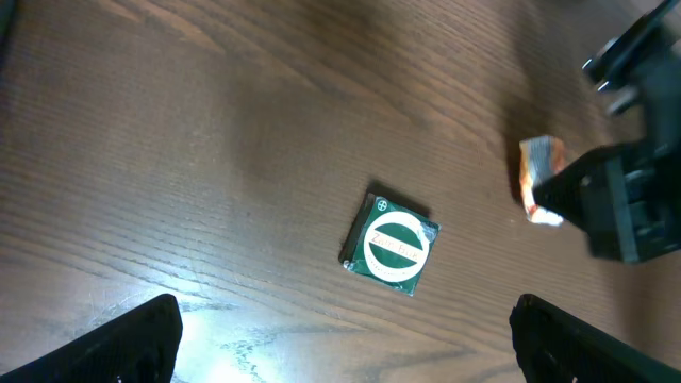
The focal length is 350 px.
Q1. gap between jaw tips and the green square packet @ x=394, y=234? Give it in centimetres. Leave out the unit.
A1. 17.9

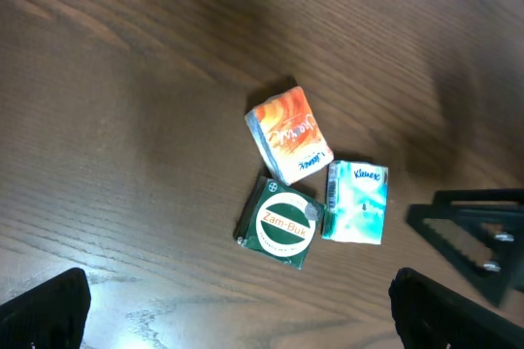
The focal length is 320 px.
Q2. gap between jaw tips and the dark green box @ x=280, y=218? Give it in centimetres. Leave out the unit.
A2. 18.2

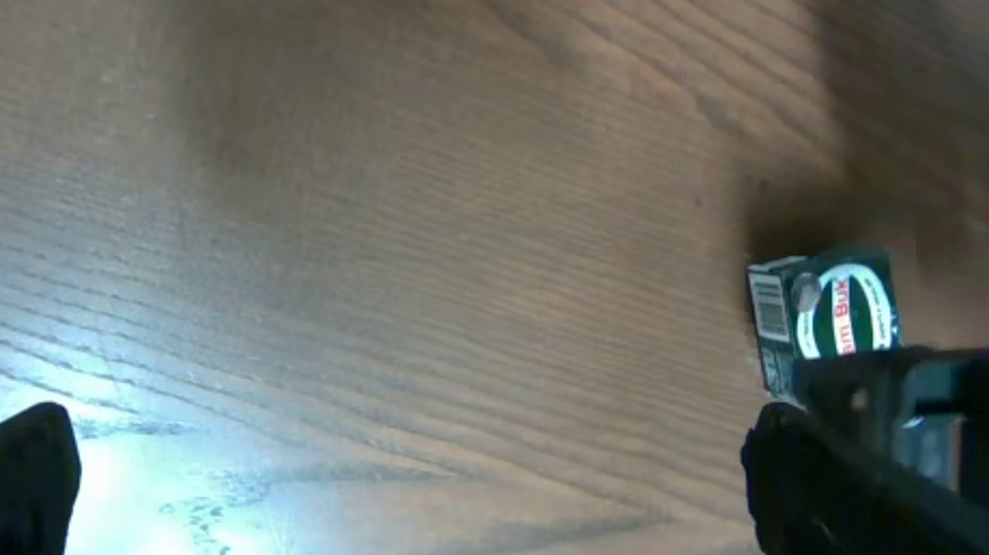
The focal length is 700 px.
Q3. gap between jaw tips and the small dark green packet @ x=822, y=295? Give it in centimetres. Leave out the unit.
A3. 28.6

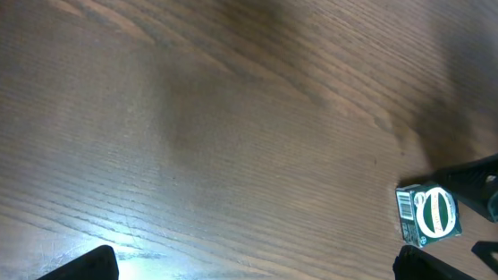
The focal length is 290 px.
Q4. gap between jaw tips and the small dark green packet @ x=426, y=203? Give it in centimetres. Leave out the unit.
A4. 29.0

